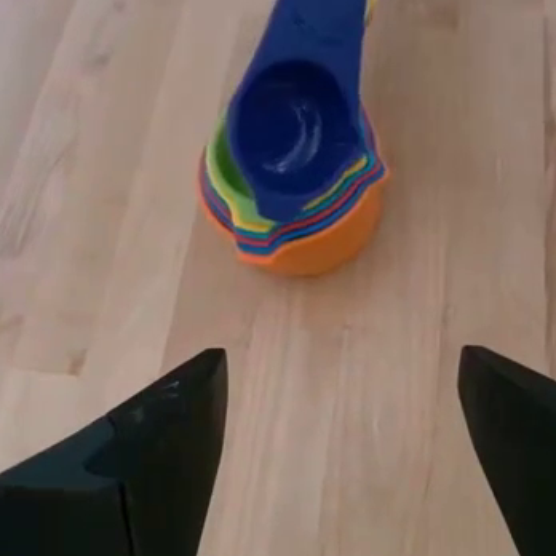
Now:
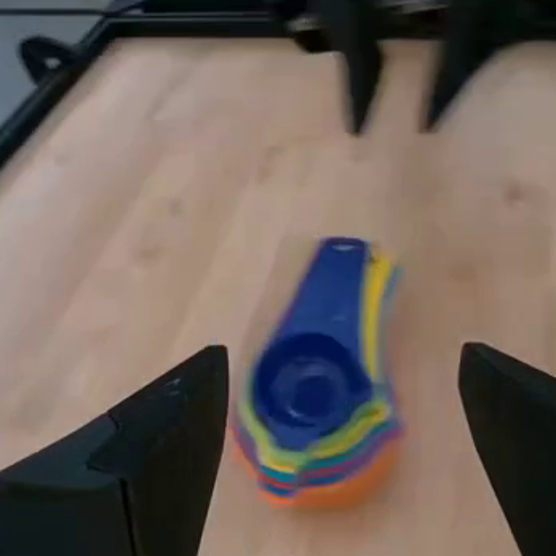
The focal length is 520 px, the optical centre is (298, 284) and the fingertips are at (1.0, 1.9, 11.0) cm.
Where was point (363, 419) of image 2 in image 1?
[347, 170]
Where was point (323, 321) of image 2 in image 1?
[308, 41]
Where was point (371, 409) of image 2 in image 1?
[356, 161]
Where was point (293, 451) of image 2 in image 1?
[275, 219]
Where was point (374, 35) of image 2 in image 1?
out of view
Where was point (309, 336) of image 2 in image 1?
[292, 64]
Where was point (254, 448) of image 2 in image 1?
[229, 212]
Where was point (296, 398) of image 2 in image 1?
[275, 147]
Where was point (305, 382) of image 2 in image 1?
[286, 124]
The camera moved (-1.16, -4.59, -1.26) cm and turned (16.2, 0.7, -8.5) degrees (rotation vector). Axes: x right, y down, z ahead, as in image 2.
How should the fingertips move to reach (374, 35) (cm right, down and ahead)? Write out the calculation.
Same point in image 1: out of view, so can't triangulate
Estimated depth ≈ 30.1 cm
Right of the camera = (x - centre x) · depth / focal length = (374 - 298) · 30.1 / 520 = 4.4 cm
Down from the camera = (y - centre y) · depth / focal length = (35 - 284) · 30.1 / 520 = -14.4 cm
Offset = (right, down, depth) - fingertips = (4.4, -14.4, 30.1) - (1.0, 1.9, 11.0) = (3.4, -16.3, 19.1) cm
Between the fingers? no
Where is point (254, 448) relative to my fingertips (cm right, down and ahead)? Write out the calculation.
Same point in image 1: (229, 212)
Lens distortion: small
Corrected for the turn = (229, 212) rotated by (-16.2, -0.7, 8.5) degrees = (223, 350)
Disparity in y = 350 - 448 = -98 px
Pixels from centre = 350 - 284 = 66 px
Depth = (focal length · move down - pixels from centre · move ahead) / disparity = (520 · (-4.59) - 66 · (-1.26)) / (-98) = (-2386.8 - (-83.16)) / (-98) = -2303.64 / (-98) = 23.5 cm
Right of the camera = (x - centre x) · depth / focal length = (254 - 298) · 23.5 / 520 = -2.0 cm
Down from the camera = (y - centre y) · depth / focal length = (448 - 284) · 23.5 / 520 = 7.4 cm
Offset = (right, down, depth) - fingertips = (-2.0, 7.4, 23.5) - (1.0, 1.9, 11.0) = (-3.0, 5.5, 12.5) cm
Between the fingers? no
